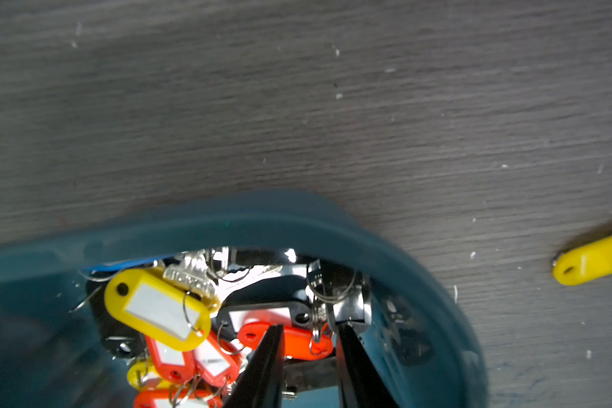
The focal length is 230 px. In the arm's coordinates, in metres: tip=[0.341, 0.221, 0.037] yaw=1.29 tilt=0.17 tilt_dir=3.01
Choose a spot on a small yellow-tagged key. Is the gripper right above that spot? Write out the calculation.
Small yellow-tagged key: at (143, 302)
Where the gripper would land: (320, 307)
Offset right in the image ~ -0.079 m
Offset up in the image ~ 0.006 m
Image right, in the arm's axes = (cos(yaw), sin(yaw)) = (cos(1.29), sin(1.29)) = (0.277, 0.961)
Image up, in the arm's axes = (-sin(yaw), cos(yaw)) = (-0.961, 0.277)
Move = offset right * image right + offset up * image up = -0.079 * (0.277, 0.961) + 0.006 * (-0.961, 0.277) = (-0.028, -0.074) m
Target = tip + move = (0.341, 0.221) + (-0.028, -0.074) = (0.313, 0.147) m
Length of the move = sqrt((-0.028)**2 + (-0.074)**2) = 0.079 m
Lined up (within 0.02 m)? 0.079 >= 0.02, so no
